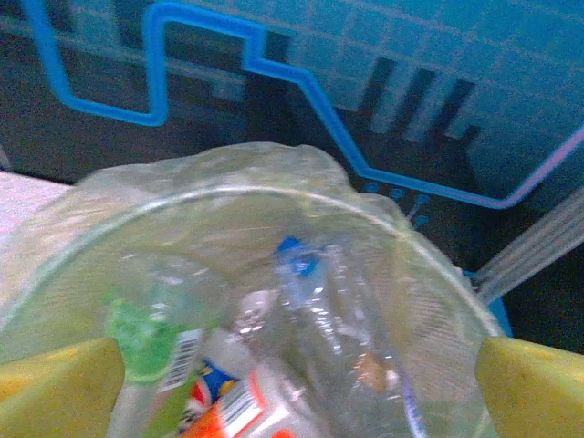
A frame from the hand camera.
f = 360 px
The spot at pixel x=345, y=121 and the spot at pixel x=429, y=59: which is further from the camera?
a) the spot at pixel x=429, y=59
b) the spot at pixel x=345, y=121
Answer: b) the spot at pixel x=345, y=121
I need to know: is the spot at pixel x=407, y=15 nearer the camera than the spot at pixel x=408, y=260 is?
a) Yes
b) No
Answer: b) No
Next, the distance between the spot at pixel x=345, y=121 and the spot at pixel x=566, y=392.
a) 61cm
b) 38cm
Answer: b) 38cm
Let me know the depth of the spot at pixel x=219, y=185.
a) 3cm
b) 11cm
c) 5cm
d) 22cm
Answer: d) 22cm
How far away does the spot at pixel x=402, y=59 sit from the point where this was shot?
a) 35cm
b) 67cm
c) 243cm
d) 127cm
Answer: a) 35cm
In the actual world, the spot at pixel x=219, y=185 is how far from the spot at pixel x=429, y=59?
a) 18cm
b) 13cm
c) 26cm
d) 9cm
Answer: c) 26cm
